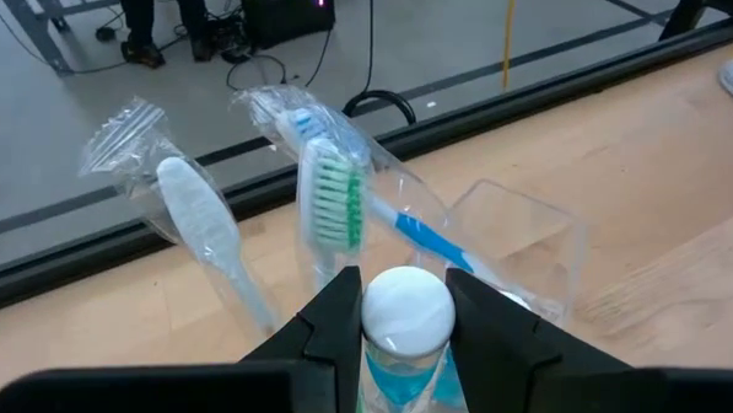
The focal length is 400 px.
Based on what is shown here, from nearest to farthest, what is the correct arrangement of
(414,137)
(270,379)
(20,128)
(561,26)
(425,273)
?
(270,379) < (425,273) < (414,137) < (20,128) < (561,26)

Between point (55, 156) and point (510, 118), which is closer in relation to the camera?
point (510, 118)

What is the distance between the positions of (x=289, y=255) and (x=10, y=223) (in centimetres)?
170.4

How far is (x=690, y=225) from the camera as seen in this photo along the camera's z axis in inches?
10.82

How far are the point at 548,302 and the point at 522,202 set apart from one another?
84 millimetres

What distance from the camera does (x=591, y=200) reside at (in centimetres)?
29.3

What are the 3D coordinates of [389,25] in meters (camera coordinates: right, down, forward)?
(0.133, -1.026, 2.266)

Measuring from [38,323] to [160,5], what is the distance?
2783 mm

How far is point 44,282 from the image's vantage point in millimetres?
256

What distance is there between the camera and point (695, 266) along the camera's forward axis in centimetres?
25.4

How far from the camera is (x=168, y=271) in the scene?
0.269 metres

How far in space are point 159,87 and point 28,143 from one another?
597mm

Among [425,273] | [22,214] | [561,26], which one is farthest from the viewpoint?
[561,26]

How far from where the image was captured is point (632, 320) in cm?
23.3

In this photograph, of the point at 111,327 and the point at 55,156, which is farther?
the point at 55,156

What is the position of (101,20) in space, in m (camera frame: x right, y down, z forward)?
(-1.650, -1.157, 2.475)

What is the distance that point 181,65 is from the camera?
208.8 cm

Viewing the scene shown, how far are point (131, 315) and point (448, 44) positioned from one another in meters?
2.142

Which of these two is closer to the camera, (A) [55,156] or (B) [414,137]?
(B) [414,137]

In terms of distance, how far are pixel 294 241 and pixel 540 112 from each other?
0.826 ft

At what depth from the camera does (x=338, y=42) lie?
7.097 feet

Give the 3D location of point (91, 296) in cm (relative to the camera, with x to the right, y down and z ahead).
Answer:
(-18.0, 5.9, 25.7)

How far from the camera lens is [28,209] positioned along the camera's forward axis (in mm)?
1479
